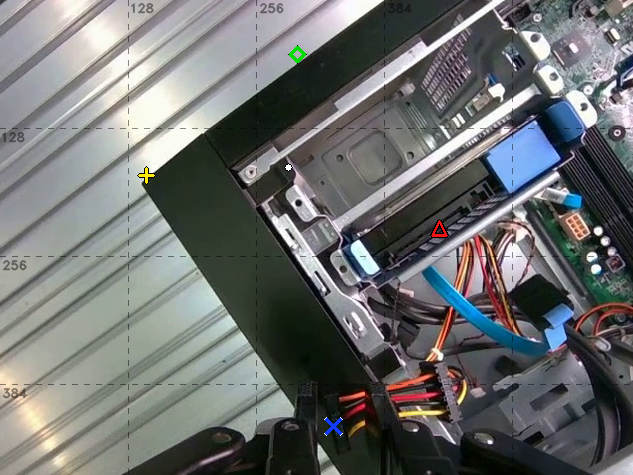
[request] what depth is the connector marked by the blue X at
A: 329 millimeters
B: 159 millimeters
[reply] B
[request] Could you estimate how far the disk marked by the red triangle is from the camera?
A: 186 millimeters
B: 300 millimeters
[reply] A
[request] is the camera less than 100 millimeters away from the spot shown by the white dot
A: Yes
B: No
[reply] B
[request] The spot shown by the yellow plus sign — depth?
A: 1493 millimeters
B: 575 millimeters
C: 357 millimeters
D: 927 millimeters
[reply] C
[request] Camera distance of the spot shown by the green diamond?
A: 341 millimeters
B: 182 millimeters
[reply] A
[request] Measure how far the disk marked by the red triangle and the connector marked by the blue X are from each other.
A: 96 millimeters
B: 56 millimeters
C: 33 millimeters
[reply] A
